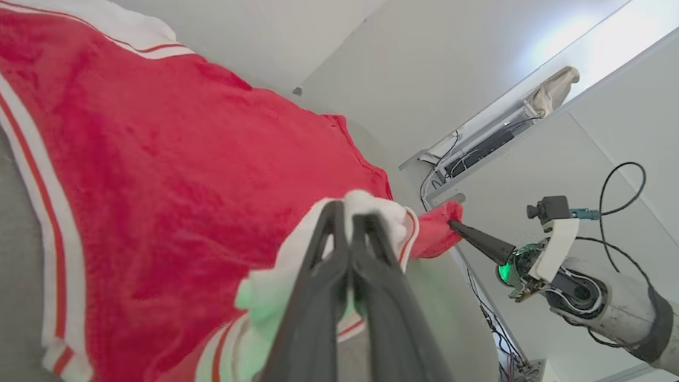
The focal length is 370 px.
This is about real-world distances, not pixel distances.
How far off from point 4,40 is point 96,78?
2.11 inches

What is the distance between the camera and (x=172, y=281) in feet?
0.685

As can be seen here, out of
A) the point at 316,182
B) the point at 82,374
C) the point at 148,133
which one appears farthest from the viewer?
the point at 316,182

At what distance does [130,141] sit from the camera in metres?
0.239

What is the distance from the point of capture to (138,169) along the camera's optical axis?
0.759ft

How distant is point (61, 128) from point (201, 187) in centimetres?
9.0

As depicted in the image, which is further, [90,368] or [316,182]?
[316,182]

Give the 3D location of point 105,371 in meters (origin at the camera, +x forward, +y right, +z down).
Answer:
(0.169, -0.103, 0.080)

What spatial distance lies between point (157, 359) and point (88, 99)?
167 mm

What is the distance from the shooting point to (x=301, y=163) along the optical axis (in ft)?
1.321

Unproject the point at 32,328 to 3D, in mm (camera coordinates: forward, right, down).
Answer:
(159, -130, 58)

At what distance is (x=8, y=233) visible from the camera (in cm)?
17.0

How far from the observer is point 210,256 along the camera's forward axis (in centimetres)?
23.5

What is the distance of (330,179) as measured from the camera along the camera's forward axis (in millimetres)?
429

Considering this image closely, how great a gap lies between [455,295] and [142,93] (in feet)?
1.624

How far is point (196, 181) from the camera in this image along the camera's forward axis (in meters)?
0.263

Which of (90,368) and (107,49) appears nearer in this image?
(90,368)

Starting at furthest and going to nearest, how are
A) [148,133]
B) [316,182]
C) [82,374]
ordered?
[316,182]
[148,133]
[82,374]

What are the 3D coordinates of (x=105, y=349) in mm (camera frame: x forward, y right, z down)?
(172, -106, 72)

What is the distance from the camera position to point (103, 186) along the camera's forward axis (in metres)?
0.212

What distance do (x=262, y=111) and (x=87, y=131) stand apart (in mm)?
205

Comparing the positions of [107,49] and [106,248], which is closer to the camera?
[106,248]

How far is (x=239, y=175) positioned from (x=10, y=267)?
0.163 metres
